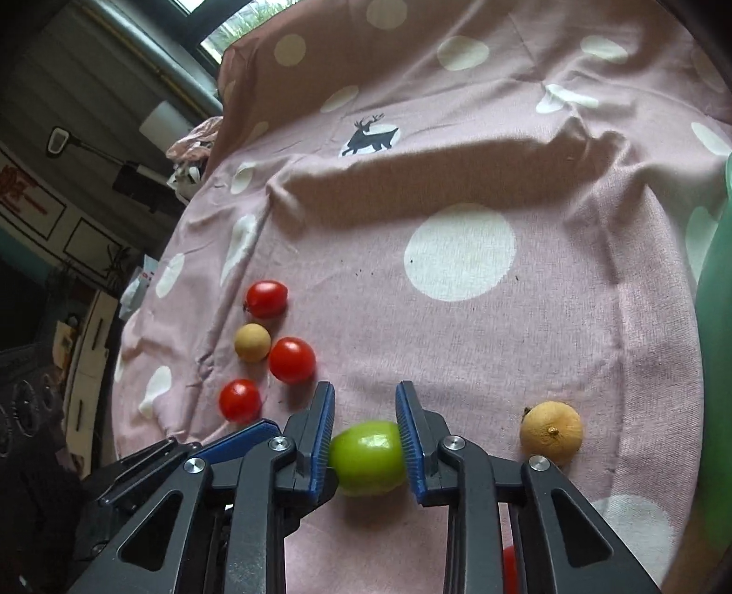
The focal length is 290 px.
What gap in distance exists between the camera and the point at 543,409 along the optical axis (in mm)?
86

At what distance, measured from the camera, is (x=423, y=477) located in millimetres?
67

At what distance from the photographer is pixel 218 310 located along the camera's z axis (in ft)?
0.63

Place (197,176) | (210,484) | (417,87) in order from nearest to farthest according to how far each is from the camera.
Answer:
(210,484), (417,87), (197,176)

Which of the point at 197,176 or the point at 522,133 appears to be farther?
the point at 197,176

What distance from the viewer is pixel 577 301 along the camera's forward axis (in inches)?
4.45

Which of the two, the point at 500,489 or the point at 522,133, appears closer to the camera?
the point at 500,489

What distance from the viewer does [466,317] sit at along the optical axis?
0.461 ft

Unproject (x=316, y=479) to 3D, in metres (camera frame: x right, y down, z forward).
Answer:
(-0.013, 0.050, 0.066)

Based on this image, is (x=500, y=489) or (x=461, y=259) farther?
(x=461, y=259)

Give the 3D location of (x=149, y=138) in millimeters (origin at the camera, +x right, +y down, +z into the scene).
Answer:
(-819, -626, 740)

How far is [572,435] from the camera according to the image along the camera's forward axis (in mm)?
73

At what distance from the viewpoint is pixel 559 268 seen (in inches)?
4.98

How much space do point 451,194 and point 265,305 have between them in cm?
14.8

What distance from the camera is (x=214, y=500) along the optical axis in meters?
0.06

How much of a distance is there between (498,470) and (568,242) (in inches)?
4.96

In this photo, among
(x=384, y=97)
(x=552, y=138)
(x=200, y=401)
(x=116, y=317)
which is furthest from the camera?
(x=116, y=317)

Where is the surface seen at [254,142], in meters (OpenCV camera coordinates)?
(-0.201, -0.284, 0.440)

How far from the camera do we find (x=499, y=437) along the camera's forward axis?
10.5cm

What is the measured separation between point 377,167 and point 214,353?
0.18 m

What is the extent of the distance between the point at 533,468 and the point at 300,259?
205 millimetres

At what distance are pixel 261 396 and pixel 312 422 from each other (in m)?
0.10

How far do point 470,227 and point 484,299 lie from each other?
0.05 m
